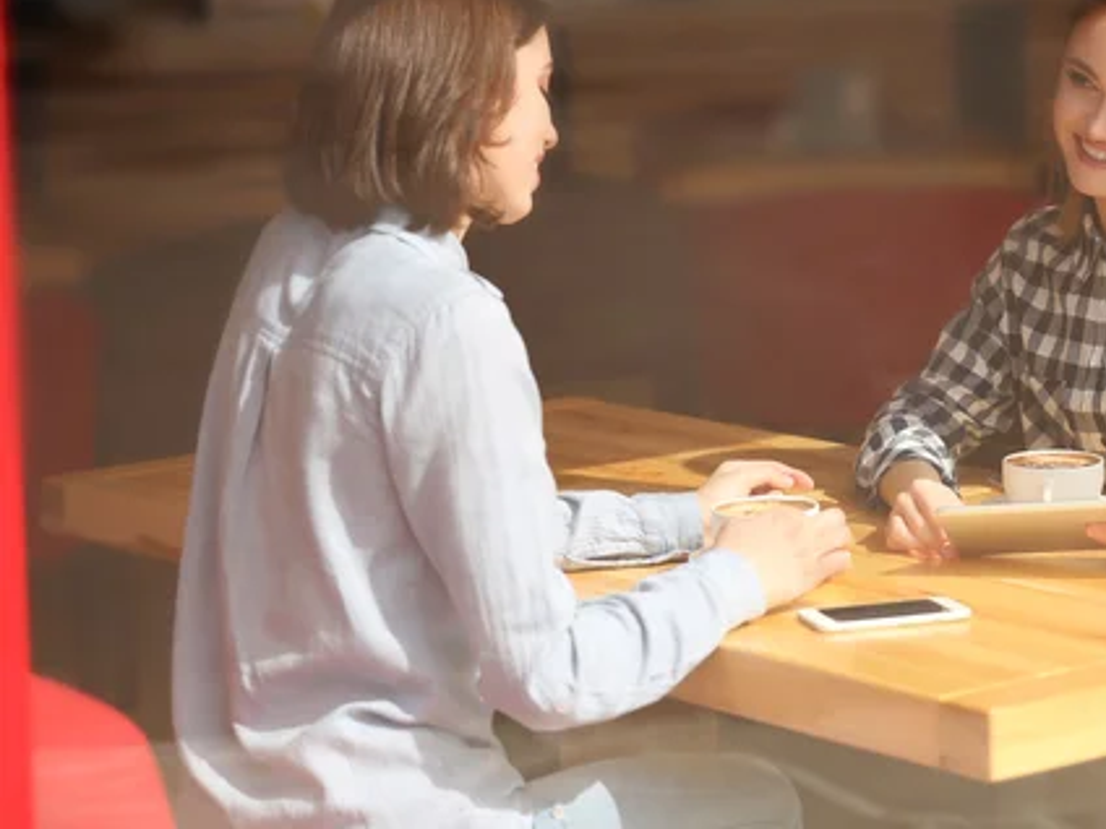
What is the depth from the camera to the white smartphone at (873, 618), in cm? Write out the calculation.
Opposite edges: (802, 623), (968, 607)
Real size across the line of sight ~ 15.3 cm
Size in pixels = sqrt((968 - 802)**2 + (623 - 607)**2) = 167 px
Focal length ~ 3840 px
Distance from the camera = focal length * real size / size in pixels = 3840 * 15.3 / 167 = 351.8 cm
